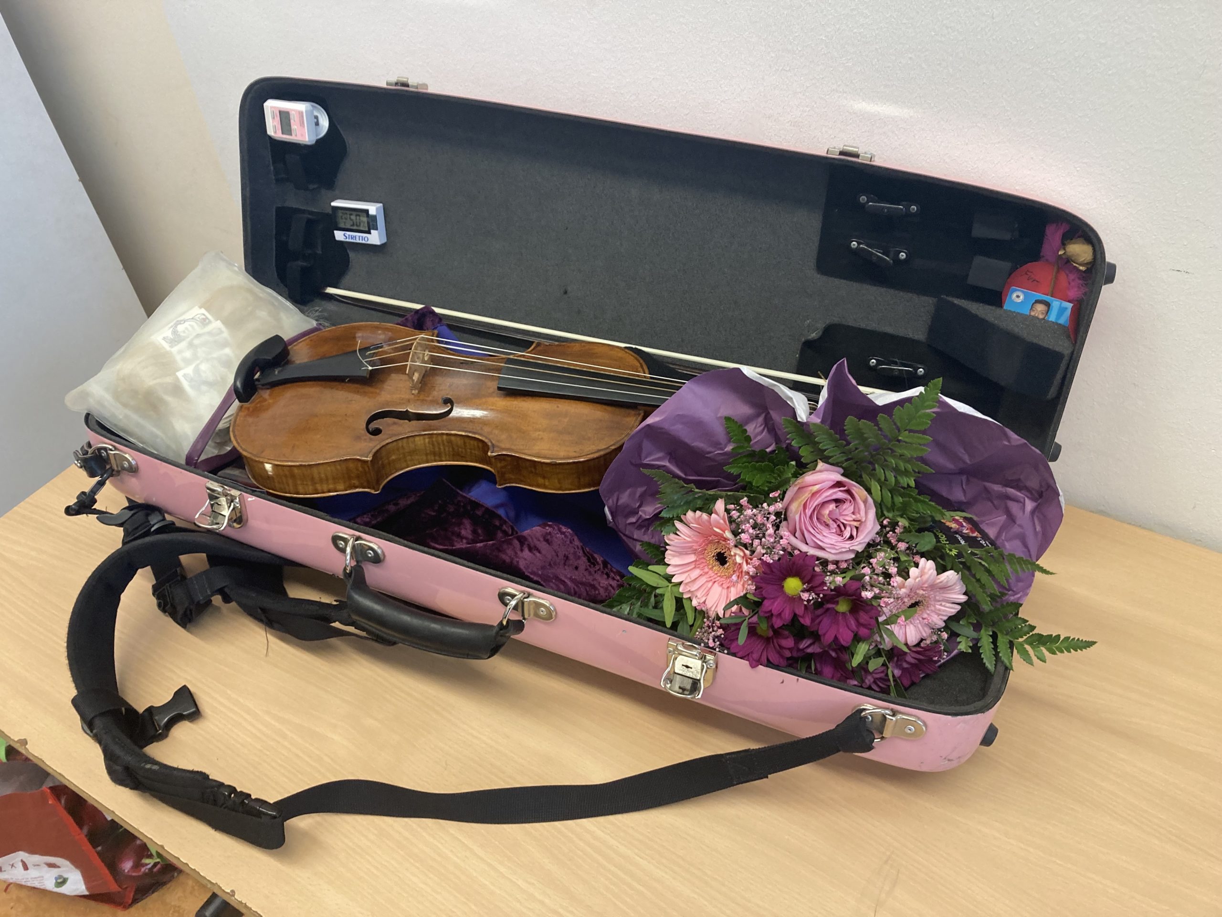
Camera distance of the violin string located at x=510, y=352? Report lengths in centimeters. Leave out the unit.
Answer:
84.8
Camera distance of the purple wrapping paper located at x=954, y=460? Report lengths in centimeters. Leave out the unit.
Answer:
61.1
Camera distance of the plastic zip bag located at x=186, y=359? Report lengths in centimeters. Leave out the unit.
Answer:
83.7
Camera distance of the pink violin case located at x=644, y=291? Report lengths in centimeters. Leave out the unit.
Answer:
85.3
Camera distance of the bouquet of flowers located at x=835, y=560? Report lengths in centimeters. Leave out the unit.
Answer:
57.1
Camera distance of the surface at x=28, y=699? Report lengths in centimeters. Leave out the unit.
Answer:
70.6
